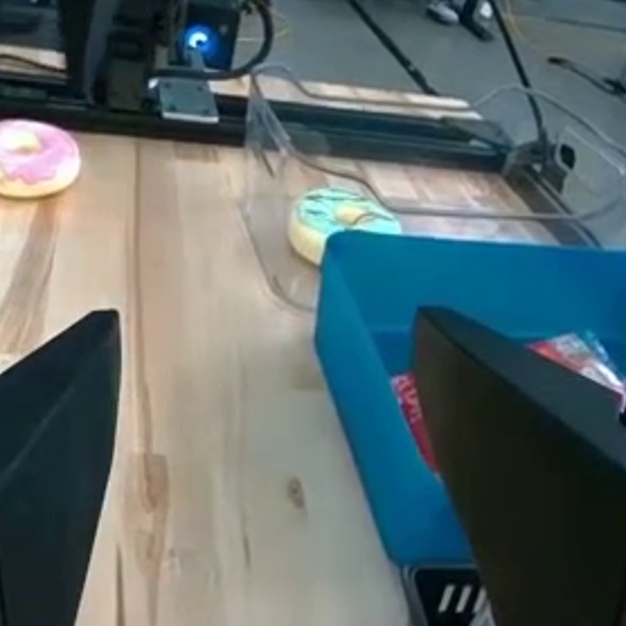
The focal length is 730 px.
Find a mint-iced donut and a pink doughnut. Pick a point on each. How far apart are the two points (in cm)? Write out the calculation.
Mint-iced donut: at (332, 210), depth: about 50.8 cm
Pink doughnut: at (21, 161), depth: about 52.4 cm
Difference in the image plane: about 22.2 cm
Depth difference = 52.4 - 50.8 = 1.6 cm
Straight-line distance = sqrt(difference in the image plane^2 + depth difference^2) = sqrt(22.2^2 + 1.6^2) = 22.3 cm
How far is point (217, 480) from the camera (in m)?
0.35
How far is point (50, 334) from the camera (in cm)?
41.3
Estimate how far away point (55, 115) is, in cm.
62.3
